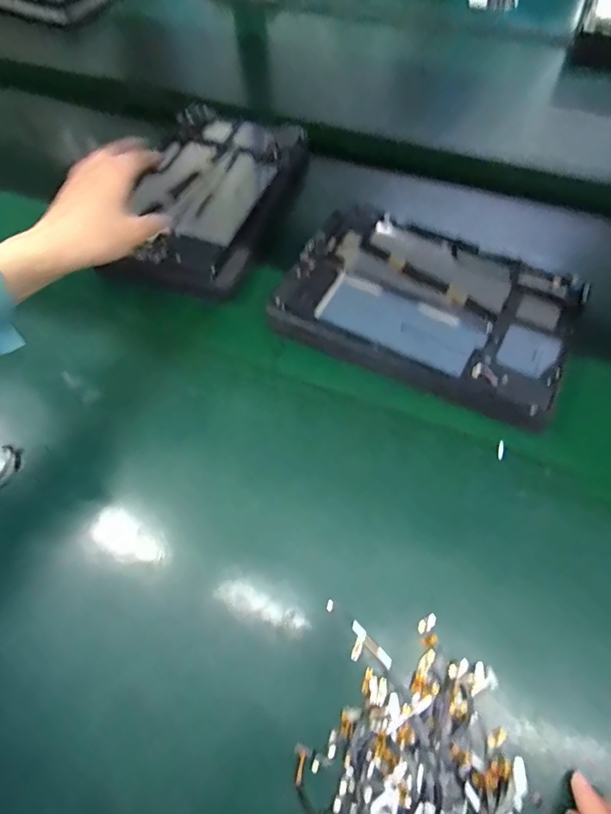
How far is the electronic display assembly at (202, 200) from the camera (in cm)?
44.9
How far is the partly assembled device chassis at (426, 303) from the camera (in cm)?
37.7
